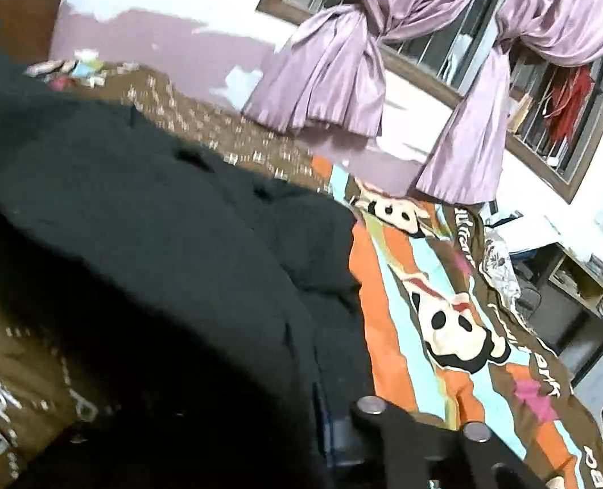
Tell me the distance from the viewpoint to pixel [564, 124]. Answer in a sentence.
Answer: I'd say 127cm.
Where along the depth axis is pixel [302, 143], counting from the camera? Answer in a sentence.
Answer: That's 131cm.
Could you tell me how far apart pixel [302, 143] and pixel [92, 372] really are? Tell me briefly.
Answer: approx 121cm
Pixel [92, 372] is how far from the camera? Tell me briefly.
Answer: Approximately 22cm.
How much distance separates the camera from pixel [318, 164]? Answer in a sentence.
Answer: The camera is 109cm from pixel [318, 164].
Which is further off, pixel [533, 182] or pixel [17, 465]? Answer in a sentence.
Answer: I'd go with pixel [533, 182].
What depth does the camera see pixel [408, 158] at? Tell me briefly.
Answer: About 135cm.
